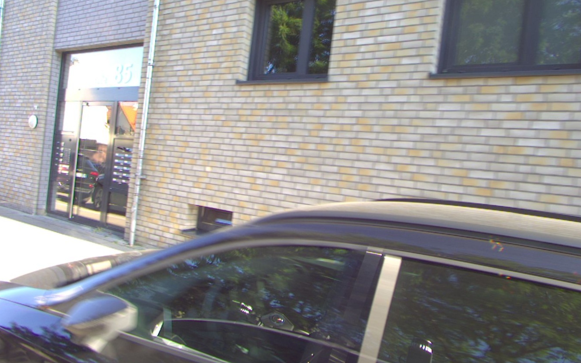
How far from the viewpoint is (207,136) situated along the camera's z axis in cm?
620

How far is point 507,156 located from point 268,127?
2839 mm

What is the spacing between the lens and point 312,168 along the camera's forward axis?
525 cm

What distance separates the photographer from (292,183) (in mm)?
5381

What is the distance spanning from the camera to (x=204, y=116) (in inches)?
247

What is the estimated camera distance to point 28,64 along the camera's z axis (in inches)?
362

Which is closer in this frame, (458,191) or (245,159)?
(458,191)

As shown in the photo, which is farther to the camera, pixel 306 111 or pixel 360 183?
pixel 306 111

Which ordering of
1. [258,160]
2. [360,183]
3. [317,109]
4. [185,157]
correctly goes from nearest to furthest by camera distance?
[360,183], [317,109], [258,160], [185,157]

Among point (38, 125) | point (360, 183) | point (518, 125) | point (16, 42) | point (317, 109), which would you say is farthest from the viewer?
point (16, 42)

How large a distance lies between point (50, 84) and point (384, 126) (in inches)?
286

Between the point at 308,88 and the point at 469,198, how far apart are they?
7.44 feet

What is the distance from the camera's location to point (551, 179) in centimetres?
395

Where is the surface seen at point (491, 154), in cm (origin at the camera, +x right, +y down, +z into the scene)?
(195, -25, 421)

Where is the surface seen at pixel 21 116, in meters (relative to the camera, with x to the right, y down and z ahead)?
(-5.79, -1.34, 9.18)

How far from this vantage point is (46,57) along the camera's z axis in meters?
8.78

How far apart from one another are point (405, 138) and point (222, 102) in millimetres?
2725

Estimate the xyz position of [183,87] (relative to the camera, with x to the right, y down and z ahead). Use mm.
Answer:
(-1616, -1365, 6488)

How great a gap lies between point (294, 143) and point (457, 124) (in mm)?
1940

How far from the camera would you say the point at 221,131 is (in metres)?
6.08

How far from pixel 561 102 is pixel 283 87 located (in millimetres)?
3053

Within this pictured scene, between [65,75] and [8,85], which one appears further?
[8,85]

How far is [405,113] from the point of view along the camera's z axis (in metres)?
4.68
